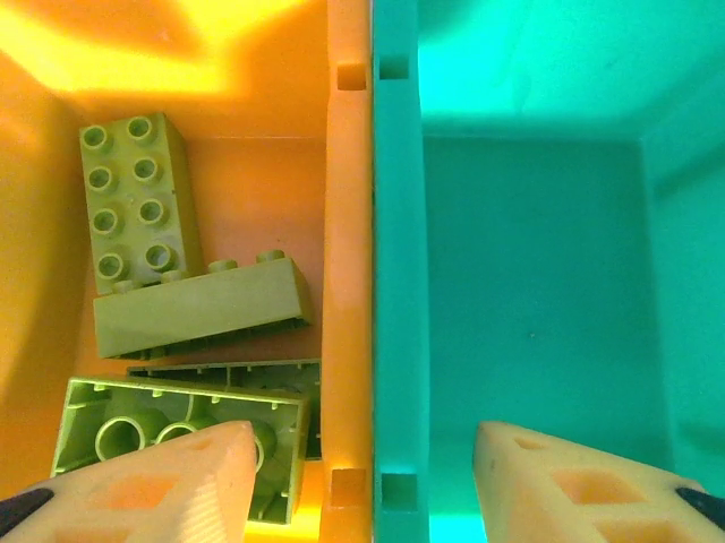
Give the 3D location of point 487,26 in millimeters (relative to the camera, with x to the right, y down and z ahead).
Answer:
(34, -68, 121)

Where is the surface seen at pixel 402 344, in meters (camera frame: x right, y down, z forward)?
(0.008, 0.013, 0.088)

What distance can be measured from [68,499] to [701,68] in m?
0.189

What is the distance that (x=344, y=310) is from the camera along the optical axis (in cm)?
9.2

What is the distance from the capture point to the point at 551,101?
0.155 metres

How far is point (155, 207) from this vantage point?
15.3 centimetres

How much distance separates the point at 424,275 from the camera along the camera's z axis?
0.295 ft

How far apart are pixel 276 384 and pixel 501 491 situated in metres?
0.083

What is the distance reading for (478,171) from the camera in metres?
0.177

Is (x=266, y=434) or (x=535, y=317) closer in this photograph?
(x=266, y=434)

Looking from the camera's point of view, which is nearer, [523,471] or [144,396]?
[523,471]

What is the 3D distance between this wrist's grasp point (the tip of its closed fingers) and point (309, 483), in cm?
6.6

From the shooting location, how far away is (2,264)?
0.429 ft

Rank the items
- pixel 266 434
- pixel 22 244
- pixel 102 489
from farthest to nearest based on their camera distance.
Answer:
pixel 22 244, pixel 266 434, pixel 102 489

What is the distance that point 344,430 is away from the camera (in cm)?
8.8

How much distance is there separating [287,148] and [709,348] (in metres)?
0.164

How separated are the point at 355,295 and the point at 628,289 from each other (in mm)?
127

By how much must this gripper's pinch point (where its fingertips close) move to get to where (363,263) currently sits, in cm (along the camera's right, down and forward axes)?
(-0.1, -3.8, 0.0)

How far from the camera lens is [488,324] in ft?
0.545

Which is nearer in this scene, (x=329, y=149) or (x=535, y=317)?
(x=329, y=149)

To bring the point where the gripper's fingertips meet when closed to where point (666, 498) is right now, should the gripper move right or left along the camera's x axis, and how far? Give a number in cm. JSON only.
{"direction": "right", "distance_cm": 4.2}

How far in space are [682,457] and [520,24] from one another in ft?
0.506

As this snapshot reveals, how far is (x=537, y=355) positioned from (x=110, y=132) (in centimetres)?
17.4

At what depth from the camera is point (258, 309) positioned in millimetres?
136

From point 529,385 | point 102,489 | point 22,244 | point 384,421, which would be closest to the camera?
point 102,489

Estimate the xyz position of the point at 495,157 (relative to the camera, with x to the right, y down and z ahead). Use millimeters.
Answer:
(53, -47, 177)

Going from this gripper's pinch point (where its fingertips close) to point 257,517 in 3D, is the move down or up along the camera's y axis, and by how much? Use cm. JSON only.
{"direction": "down", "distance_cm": 2.5}
